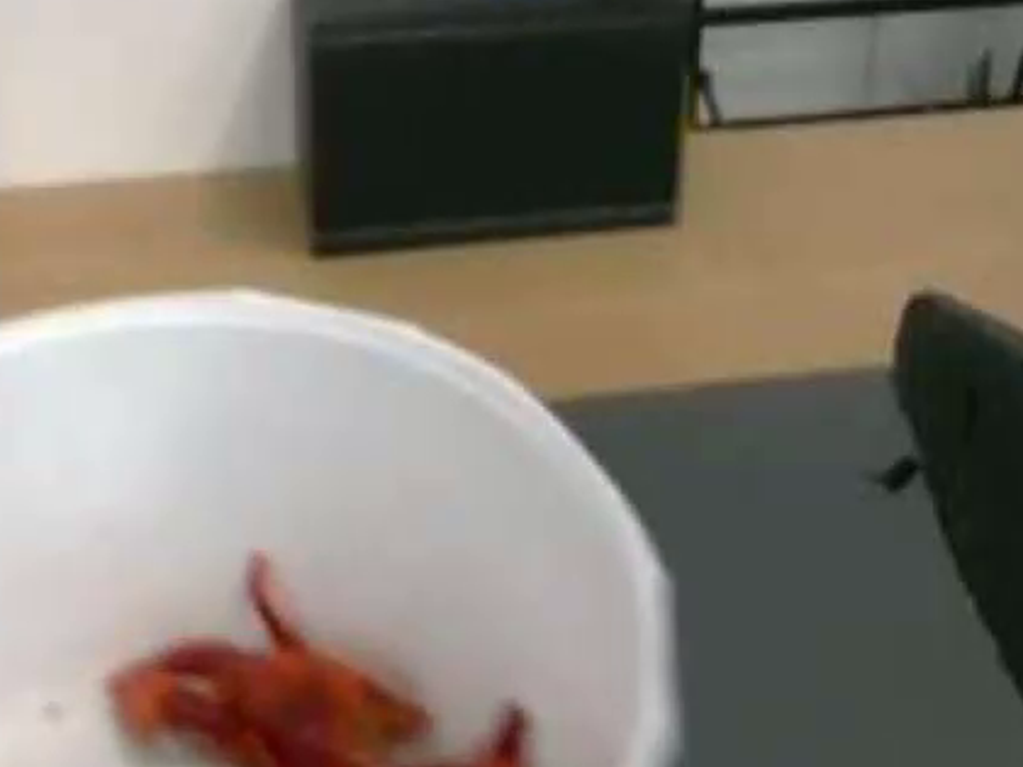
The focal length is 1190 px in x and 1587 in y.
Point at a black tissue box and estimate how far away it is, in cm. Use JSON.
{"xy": [466, 118], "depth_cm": 62.6}
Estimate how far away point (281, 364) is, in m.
0.365
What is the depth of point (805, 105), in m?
3.122
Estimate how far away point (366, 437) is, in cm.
35.7
